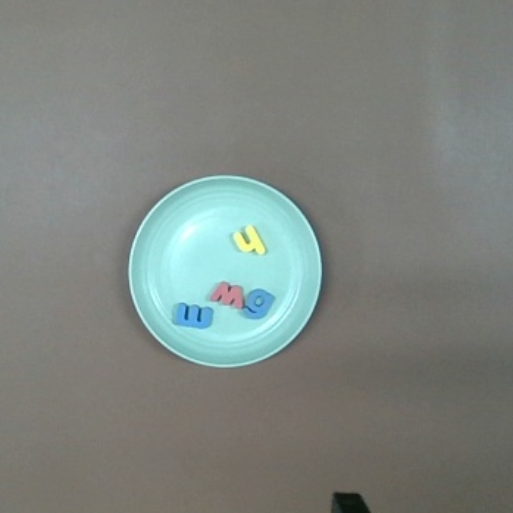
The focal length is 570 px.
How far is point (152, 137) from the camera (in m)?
0.60
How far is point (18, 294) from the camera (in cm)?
63.0
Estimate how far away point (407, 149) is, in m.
0.59
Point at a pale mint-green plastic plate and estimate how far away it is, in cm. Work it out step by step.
Location: (184, 252)
Edges: (182, 357), (268, 186)
Span in pixels = sqrt((268 - 182)**2 + (357 - 186)**2) = 191 px
Real span ~ 19.9 cm
Distance from the camera = focal length * real span / span in pixels = 570 * 19.9 / 191 = 59.4 cm
